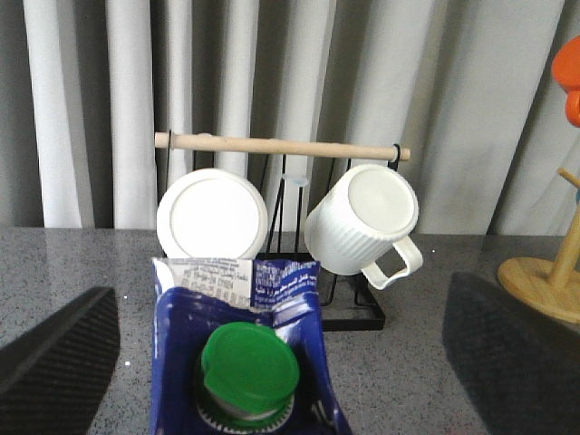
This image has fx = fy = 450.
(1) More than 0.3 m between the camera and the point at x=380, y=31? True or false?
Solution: True
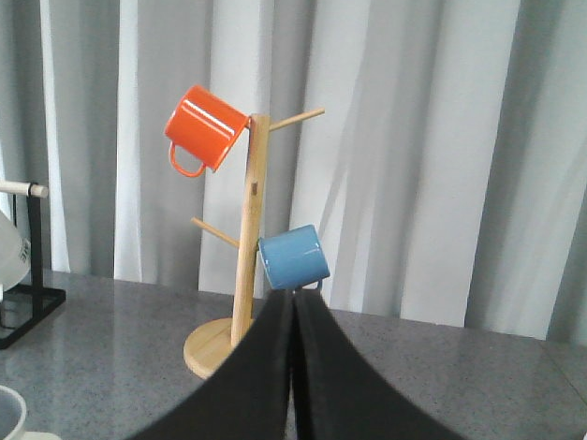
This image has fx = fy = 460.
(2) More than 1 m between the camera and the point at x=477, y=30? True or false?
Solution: False
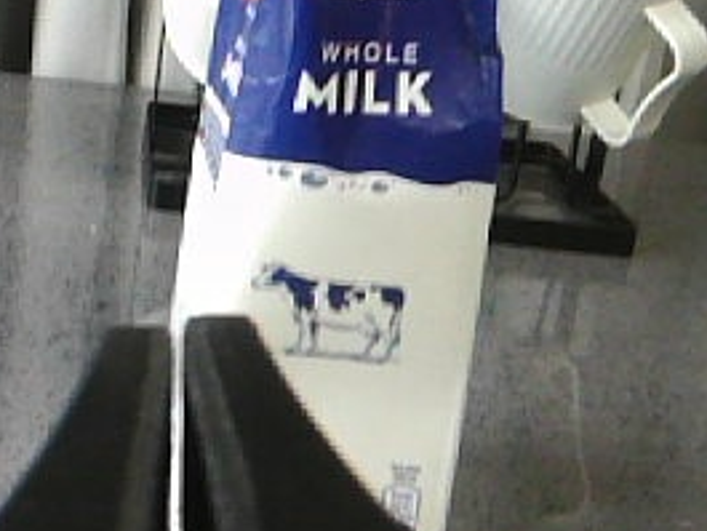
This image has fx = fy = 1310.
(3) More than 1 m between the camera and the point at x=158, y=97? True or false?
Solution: False
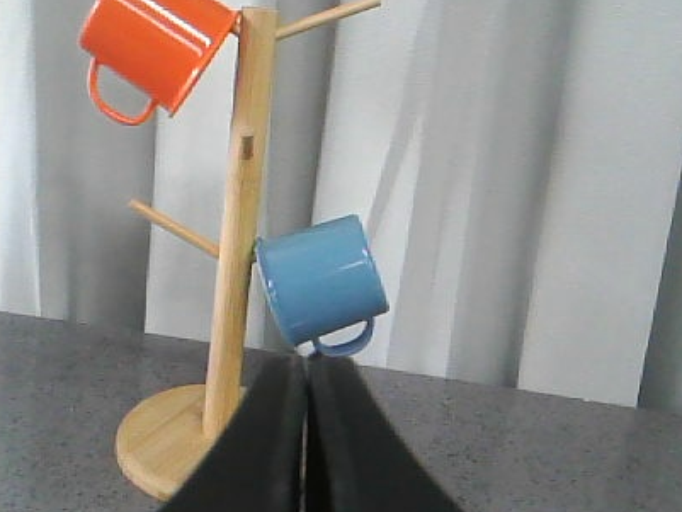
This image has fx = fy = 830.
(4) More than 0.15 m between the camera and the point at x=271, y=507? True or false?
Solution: False
